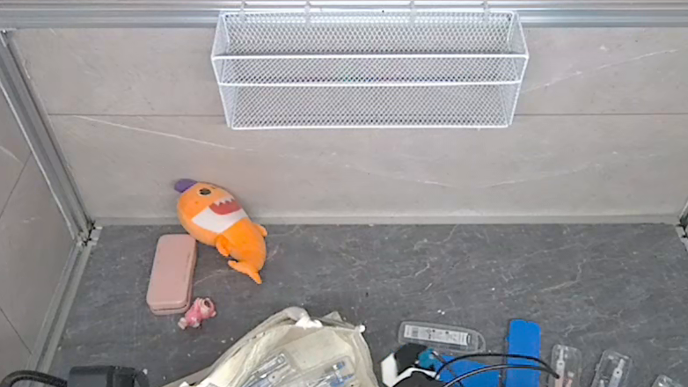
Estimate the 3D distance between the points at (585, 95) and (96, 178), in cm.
88.1
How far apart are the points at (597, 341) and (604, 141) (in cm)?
35.8
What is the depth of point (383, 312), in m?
1.10
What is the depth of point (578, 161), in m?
1.16
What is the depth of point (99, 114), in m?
1.08
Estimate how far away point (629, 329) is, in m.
1.08
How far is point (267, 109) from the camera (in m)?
0.98
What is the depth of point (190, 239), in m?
1.17
